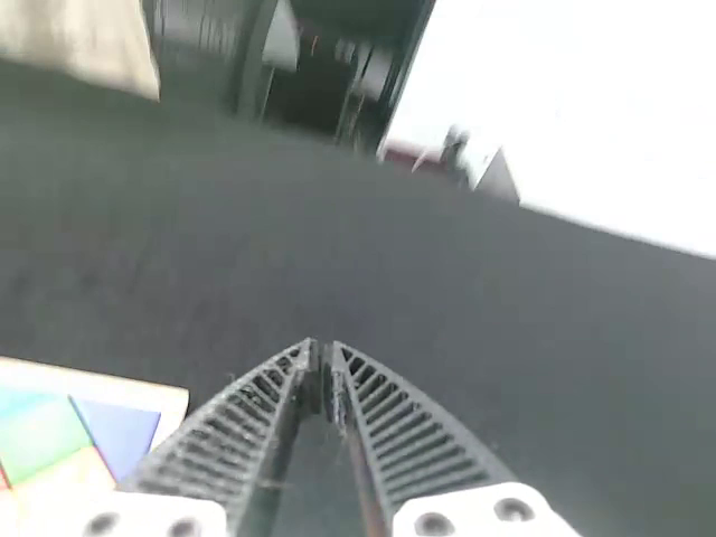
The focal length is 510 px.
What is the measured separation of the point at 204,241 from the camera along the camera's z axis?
351 mm

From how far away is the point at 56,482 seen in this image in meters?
0.235

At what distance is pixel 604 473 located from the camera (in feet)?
1.030

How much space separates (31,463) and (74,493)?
0.026 m

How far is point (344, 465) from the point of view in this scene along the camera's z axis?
0.276 metres

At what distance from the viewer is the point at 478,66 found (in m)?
1.500

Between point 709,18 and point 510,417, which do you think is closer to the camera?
point 510,417

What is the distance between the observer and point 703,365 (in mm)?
403

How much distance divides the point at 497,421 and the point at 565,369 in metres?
0.077

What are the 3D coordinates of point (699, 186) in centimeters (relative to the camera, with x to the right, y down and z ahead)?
(98.0, -21.0, 143.4)

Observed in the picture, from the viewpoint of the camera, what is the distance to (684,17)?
125.5 cm

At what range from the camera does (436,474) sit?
8.5 centimetres

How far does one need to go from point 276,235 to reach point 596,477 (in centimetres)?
26.2

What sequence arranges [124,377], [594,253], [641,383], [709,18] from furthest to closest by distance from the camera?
[709,18] > [594,253] > [641,383] > [124,377]

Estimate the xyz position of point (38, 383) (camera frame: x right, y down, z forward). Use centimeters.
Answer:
(-16.0, 6.3, 26.1)

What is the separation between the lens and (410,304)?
36.5 centimetres

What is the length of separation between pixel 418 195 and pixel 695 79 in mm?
1282

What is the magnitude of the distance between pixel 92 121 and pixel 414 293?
0.289 meters

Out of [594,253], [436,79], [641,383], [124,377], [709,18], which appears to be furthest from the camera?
[436,79]

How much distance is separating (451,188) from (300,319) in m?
0.220

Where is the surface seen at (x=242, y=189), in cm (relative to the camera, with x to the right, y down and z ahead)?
(-8.5, -5.6, 39.7)

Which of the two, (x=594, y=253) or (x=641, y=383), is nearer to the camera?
(x=641, y=383)

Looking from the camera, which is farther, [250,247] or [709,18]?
[709,18]
